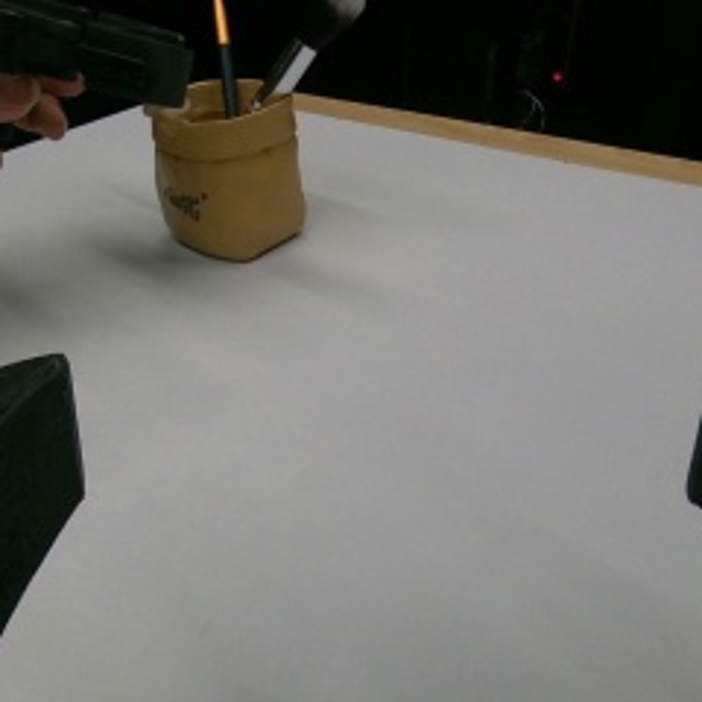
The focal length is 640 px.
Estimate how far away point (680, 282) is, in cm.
29.6
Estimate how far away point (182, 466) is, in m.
0.23
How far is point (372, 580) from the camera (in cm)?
18.4
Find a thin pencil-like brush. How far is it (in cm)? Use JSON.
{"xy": [299, 51], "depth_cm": 30.7}
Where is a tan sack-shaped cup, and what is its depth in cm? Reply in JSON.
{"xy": [226, 159], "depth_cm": 31.2}
